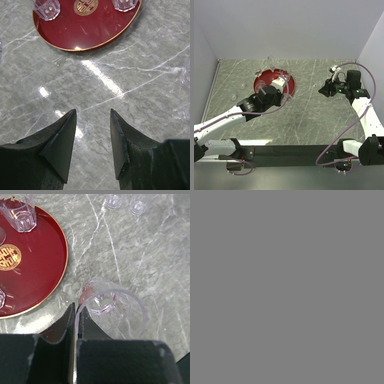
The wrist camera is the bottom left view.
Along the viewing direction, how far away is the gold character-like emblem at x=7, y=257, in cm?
around 36.6 cm
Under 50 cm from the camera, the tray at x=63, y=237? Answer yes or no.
yes
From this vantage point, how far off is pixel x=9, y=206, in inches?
around 14.4 in
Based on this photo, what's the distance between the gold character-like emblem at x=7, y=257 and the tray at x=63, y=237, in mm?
around 147 mm
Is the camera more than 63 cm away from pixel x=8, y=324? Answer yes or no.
no
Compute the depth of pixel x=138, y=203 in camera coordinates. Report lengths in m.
around 0.464 m
